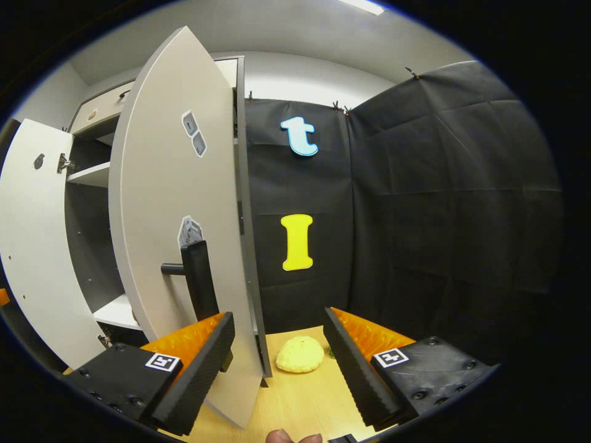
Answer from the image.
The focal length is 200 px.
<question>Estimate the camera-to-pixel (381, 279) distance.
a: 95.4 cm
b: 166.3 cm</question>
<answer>a</answer>
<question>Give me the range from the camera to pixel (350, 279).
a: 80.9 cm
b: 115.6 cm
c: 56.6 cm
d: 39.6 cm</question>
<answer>b</answer>
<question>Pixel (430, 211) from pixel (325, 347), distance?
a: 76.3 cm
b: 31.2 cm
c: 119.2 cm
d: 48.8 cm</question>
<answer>a</answer>
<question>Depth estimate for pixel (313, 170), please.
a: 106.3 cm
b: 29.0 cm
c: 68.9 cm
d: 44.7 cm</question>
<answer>a</answer>
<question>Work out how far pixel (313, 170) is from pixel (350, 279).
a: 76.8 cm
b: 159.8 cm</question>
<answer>a</answer>
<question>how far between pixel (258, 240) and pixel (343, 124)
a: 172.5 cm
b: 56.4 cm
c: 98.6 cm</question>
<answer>c</answer>
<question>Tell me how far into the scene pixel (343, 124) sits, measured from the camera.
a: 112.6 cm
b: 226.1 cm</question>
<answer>a</answer>
